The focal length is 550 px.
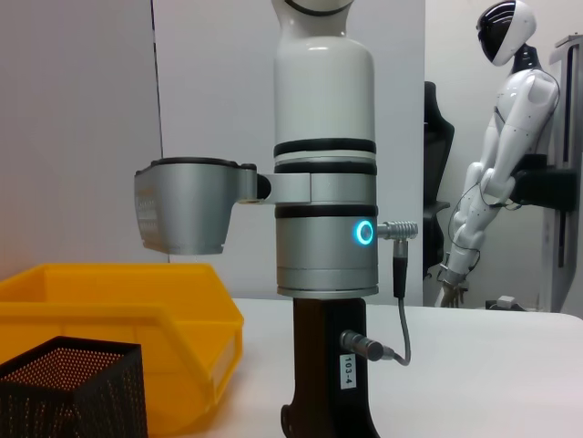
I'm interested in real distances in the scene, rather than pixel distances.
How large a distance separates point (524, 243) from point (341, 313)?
101.32 inches

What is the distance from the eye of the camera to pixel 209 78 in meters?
0.848

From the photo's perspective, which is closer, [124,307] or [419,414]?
[124,307]

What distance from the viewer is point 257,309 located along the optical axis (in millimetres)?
806

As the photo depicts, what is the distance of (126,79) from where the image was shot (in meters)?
0.771

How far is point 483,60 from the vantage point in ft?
8.431

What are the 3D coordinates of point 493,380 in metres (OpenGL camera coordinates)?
(0.207, -0.159, -0.559)

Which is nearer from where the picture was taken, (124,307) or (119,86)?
(124,307)

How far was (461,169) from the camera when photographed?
8.780 ft

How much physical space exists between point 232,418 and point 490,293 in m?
2.451

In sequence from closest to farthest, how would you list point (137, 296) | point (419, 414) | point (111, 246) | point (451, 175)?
point (419, 414)
point (137, 296)
point (111, 246)
point (451, 175)

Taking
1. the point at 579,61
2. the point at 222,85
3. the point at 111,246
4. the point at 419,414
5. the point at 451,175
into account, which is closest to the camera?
the point at 419,414

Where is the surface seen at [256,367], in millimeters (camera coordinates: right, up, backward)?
(-31, -160, -609)

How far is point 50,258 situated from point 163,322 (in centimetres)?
24.1

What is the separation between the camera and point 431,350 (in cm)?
63.8

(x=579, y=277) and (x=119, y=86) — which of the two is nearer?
(x=119, y=86)

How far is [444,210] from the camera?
2613mm

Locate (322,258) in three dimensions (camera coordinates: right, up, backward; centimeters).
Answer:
(2.1, -2.1, -31.0)

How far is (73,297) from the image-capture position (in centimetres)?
58.2

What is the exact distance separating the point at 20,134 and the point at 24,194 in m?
0.061

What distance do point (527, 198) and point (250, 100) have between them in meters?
1.443

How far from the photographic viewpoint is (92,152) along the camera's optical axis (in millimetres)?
691

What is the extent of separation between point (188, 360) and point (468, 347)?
35.0 cm
